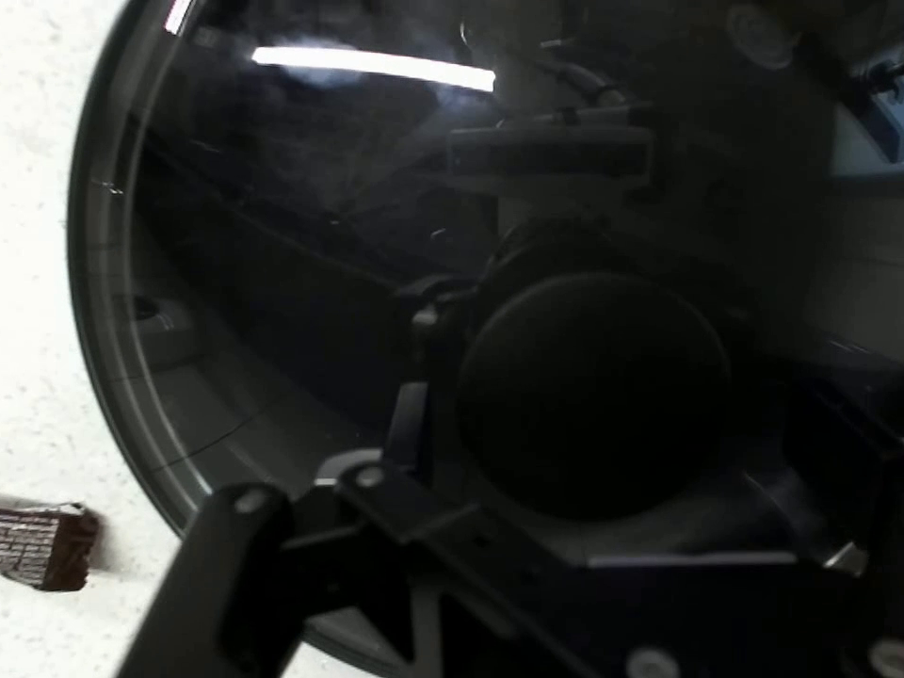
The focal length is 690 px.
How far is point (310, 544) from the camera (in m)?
0.11
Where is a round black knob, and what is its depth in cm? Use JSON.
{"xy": [593, 395], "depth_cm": 14.4}
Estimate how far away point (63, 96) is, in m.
0.24
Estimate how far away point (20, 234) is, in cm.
25.4
